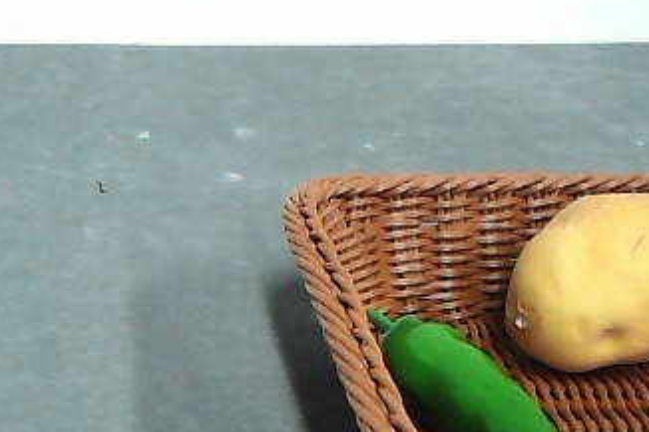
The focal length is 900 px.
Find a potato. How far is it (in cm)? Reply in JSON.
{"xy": [620, 279], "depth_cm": 31.4}
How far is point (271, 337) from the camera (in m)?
0.375
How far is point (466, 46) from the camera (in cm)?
75.1
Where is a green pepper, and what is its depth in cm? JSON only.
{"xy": [486, 419], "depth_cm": 27.9}
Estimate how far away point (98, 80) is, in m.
0.635
